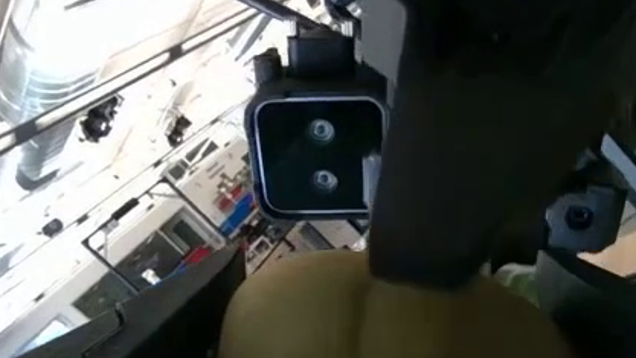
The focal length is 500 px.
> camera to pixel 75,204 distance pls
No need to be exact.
It's roughly 4.4m from the lens.
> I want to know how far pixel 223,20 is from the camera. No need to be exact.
Roughly 3.9m from the viewpoint.
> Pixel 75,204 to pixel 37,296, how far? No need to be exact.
Looks like 0.9m.
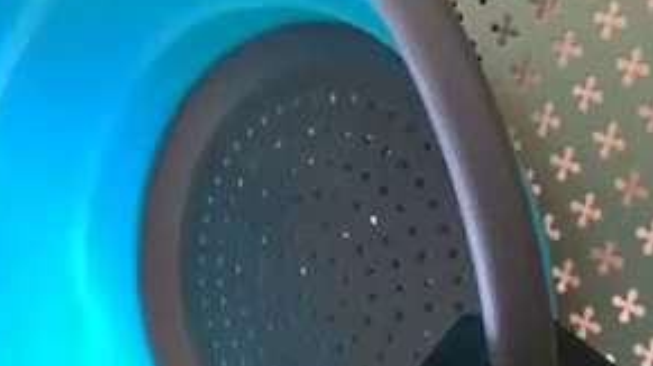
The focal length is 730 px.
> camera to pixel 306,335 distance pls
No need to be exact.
It's roughly 0.2m from the lens.
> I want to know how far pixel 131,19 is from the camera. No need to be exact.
Roughly 0.2m from the viewpoint.
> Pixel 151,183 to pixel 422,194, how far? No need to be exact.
Looks like 0.1m.
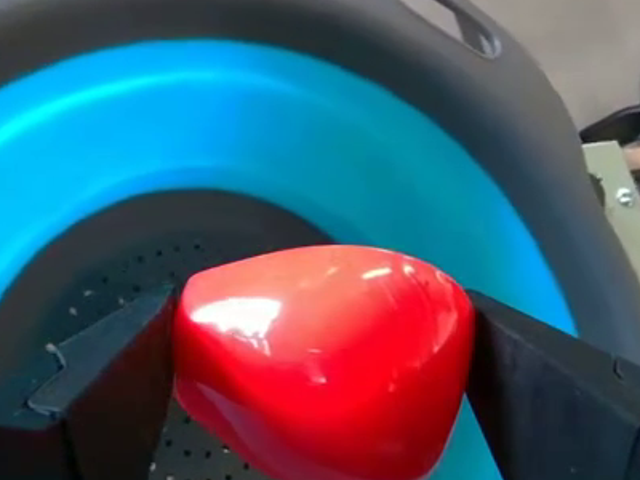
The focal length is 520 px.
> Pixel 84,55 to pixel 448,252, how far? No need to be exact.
Looks like 0.1m.
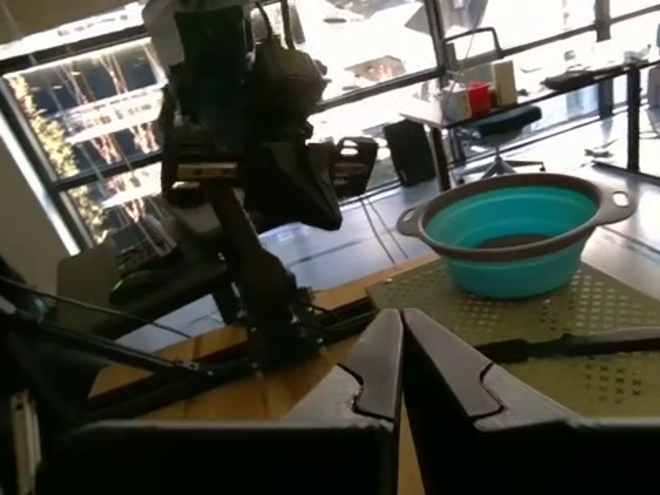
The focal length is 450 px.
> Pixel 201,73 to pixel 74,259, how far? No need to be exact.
Looks like 1.2m.
